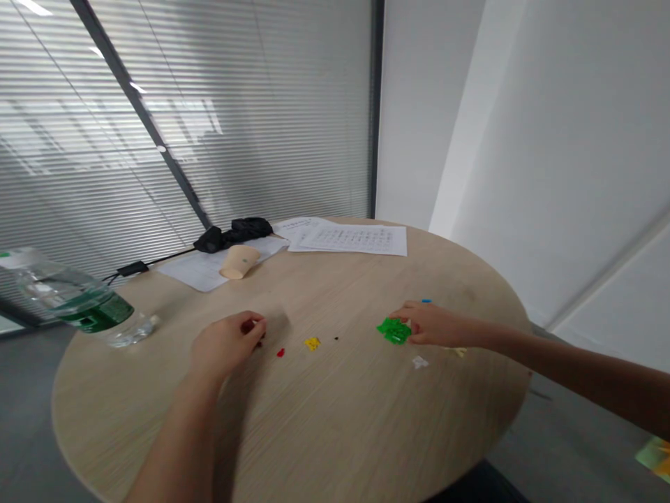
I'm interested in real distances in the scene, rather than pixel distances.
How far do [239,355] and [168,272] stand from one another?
42.0cm

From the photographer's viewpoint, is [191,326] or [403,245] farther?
[403,245]

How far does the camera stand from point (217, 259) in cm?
62.0

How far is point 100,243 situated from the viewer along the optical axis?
1182mm

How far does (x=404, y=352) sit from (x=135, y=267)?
0.635 metres

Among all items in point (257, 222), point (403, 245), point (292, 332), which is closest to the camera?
point (292, 332)

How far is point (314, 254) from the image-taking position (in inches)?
23.74

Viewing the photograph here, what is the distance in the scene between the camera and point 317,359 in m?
0.323

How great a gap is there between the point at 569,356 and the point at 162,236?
1.601 metres

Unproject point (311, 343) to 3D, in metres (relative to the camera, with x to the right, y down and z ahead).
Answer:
(-0.036, 0.190, 0.349)

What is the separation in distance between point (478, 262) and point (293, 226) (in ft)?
1.920

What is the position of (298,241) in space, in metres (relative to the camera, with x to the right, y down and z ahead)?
(-0.110, -0.039, 0.675)

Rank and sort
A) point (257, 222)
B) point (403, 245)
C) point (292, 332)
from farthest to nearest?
point (257, 222) > point (403, 245) > point (292, 332)

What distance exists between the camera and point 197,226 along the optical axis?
132.0 cm

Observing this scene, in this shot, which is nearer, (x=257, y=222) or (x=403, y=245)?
(x=403, y=245)

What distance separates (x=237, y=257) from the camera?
52.1 centimetres

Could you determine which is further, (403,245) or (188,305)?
(403,245)

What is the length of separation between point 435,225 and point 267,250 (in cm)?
93.2

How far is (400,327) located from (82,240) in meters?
1.656

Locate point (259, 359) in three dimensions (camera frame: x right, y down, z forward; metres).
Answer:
(-0.111, 0.213, 0.330)

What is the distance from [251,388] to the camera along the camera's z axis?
294 mm

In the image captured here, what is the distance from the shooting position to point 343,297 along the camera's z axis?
0.443 meters

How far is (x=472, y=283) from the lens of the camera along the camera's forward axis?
1.518 ft
